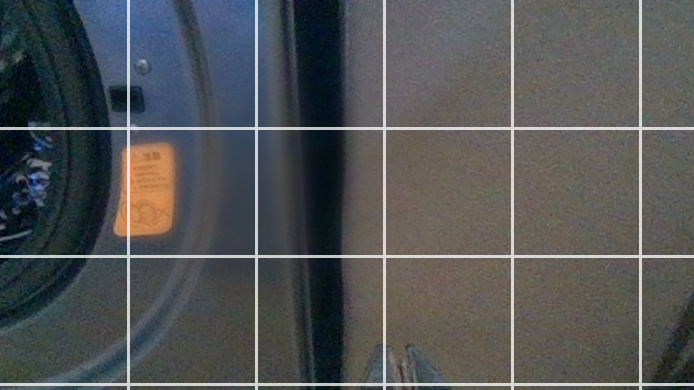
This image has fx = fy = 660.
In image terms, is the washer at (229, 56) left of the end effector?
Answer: yep
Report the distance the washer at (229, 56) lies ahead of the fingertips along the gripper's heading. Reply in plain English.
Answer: 24.2 cm more.
